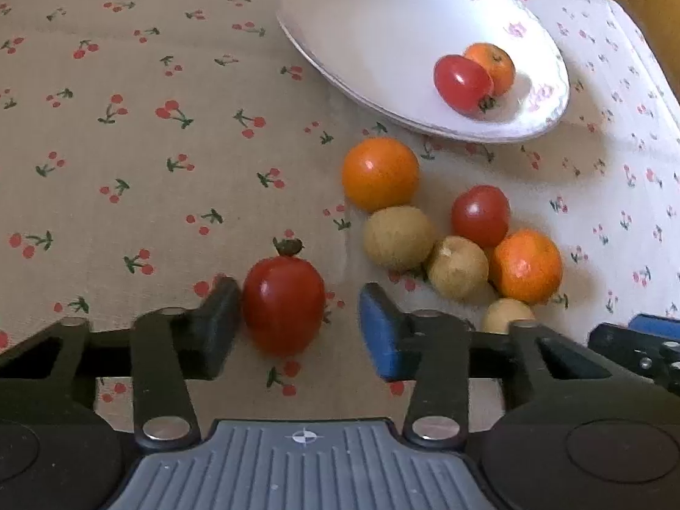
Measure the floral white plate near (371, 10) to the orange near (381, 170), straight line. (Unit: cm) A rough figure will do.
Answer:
14 cm
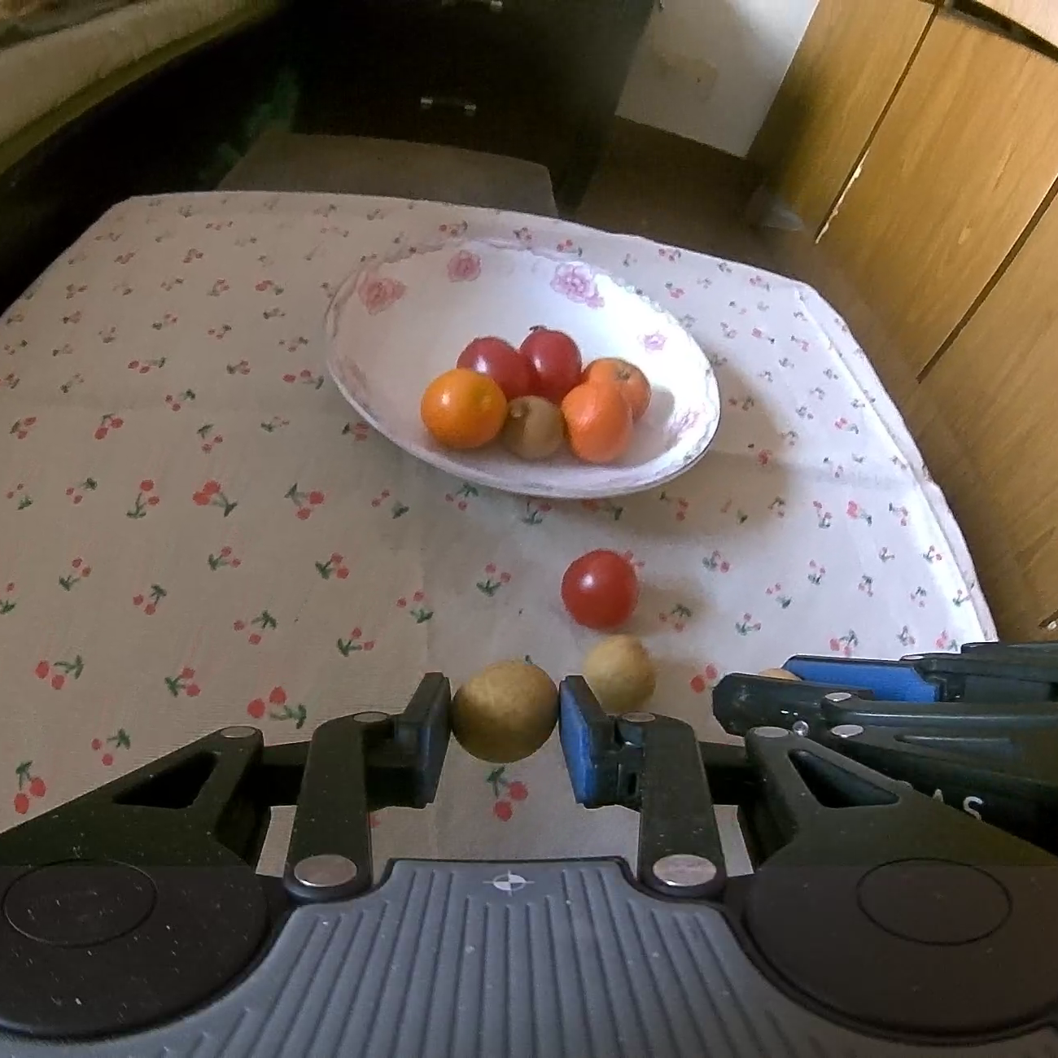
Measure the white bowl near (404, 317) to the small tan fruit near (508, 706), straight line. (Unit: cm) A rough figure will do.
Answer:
22 cm
